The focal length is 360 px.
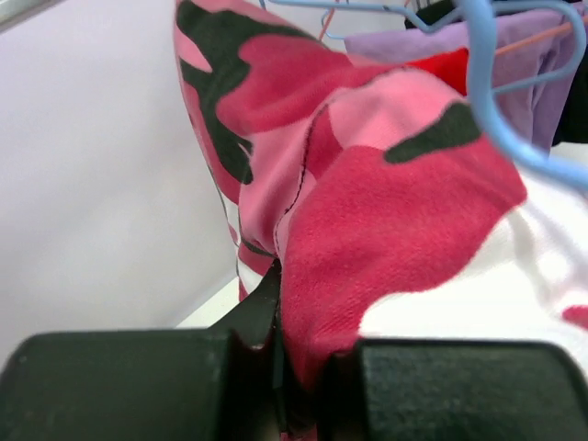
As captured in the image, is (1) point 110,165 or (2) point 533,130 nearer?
(2) point 533,130

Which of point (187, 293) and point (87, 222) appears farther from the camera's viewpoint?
point (187, 293)

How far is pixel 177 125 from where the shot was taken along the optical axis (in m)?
0.591

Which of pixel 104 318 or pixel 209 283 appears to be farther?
pixel 209 283

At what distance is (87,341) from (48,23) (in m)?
0.591

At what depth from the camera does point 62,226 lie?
549 mm

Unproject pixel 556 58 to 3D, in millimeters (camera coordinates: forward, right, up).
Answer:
(334, 242, 153)

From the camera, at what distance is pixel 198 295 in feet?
2.341

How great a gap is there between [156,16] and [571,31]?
1.686 ft

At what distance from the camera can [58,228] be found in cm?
54.6

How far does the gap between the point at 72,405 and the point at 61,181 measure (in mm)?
603

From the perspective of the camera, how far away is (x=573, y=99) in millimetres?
445

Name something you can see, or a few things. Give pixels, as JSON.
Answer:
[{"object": "pink cloth", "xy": [385, 211]}, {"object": "blue hanger", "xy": [488, 55]}]

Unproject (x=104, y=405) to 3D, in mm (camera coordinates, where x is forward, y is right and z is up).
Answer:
(30, -17, -16)

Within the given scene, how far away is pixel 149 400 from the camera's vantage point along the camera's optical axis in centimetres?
3.1

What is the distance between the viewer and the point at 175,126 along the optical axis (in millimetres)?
590

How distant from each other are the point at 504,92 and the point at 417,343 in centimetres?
40.2

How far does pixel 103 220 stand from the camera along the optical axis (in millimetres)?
577
